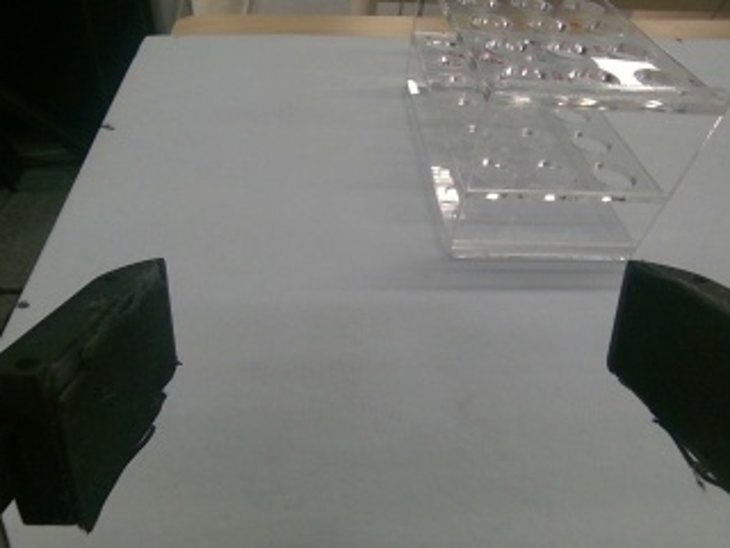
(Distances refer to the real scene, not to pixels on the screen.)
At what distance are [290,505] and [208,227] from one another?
0.398 feet

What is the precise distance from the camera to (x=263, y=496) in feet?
0.444

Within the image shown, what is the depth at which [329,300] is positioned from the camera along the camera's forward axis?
0.186 meters

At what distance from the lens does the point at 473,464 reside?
14.7cm

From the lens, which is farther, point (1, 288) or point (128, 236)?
point (1, 288)

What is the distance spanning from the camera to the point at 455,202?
0.742ft

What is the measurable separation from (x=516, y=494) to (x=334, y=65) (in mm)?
281

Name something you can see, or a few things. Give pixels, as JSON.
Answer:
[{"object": "clear rack", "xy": [550, 126]}]

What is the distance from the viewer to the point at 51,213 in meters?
1.202

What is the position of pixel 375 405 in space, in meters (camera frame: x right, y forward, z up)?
(0.003, 0.158, -0.042)

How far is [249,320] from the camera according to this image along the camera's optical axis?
0.579 feet

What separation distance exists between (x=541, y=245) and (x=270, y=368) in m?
0.123

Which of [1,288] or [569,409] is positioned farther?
[1,288]

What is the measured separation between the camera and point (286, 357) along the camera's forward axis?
16.7cm

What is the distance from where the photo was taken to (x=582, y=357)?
17.8 cm

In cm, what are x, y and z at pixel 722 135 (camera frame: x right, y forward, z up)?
(20.6, 29.6, 8.0)

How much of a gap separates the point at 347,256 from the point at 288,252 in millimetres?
24
